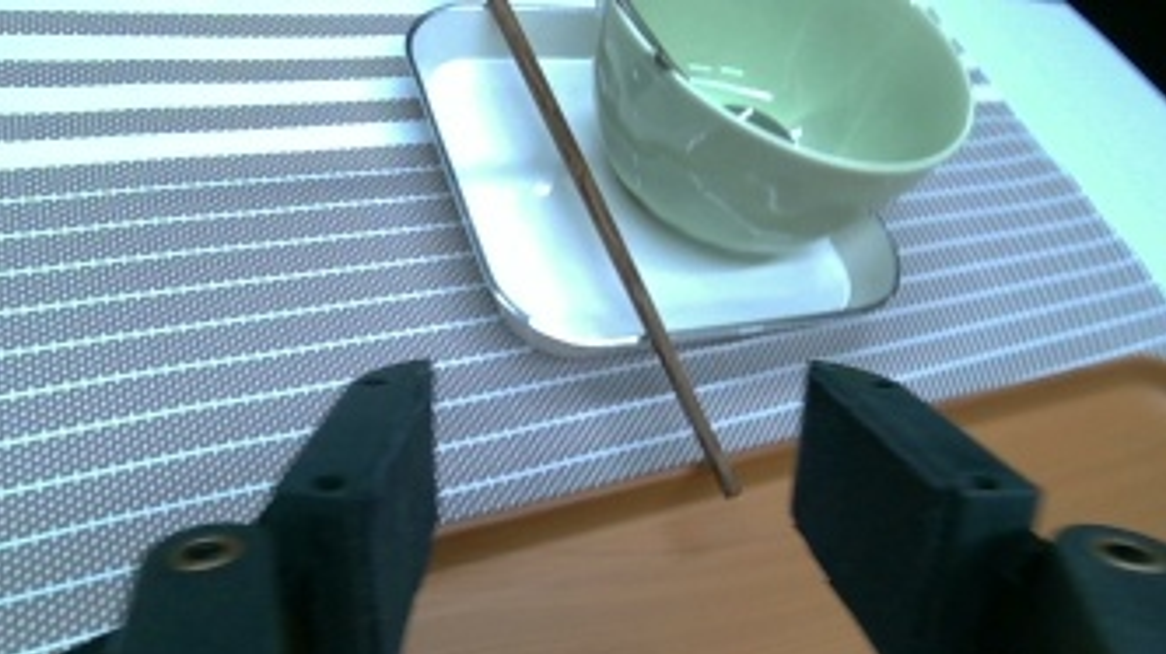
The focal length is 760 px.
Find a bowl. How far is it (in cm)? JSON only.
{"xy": [786, 106], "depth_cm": 28.6}
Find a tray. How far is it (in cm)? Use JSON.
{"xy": [730, 295], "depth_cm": 25.3}
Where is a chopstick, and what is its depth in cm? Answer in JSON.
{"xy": [635, 288], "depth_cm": 21.7}
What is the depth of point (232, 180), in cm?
22.4
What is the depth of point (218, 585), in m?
0.069
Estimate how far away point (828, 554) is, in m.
0.099
